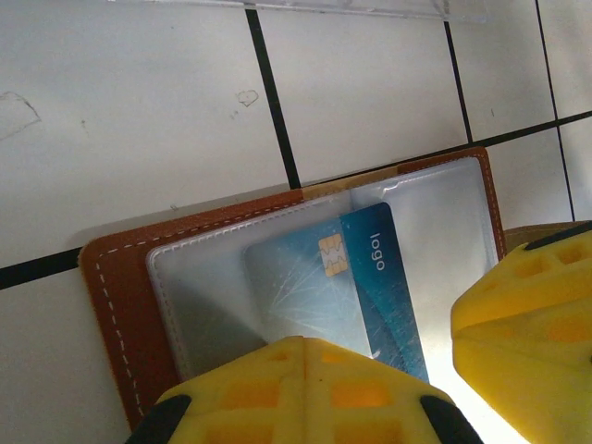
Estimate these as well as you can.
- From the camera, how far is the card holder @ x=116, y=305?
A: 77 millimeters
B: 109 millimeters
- A
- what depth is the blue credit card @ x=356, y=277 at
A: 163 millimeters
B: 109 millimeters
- B
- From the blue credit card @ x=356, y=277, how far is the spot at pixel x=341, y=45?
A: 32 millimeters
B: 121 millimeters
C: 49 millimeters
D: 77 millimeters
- D
